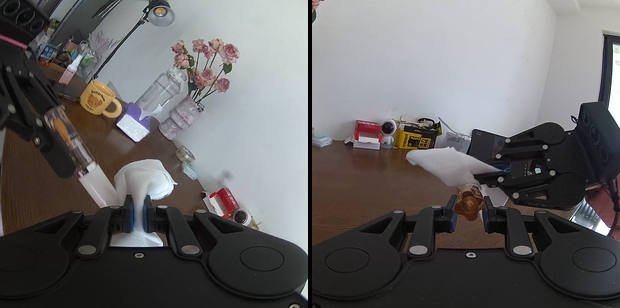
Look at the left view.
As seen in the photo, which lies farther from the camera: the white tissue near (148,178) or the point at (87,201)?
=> The farther one is the point at (87,201).
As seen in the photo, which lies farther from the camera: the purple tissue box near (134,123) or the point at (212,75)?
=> The farther one is the point at (212,75).
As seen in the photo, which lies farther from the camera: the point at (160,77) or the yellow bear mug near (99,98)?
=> The farther one is the point at (160,77).
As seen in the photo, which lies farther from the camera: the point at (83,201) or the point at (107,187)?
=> The farther one is the point at (83,201).
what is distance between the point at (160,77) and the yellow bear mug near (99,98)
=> Straight line: 0.305 m.
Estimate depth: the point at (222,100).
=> Depth: 0.829 m.
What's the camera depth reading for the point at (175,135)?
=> I'd say 0.910 m.
